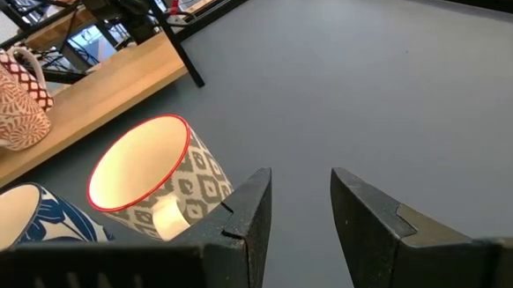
- If the blue-flowered mug slid steadily rightward across the picture while the handle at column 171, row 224 stayed put, would their side-to-side gap shrink at first?
Options: no | yes
- yes
- If the handle were turned to face away from the blue-flowered mug, which way would it face in the image, left or right?
Options: left | right
- right
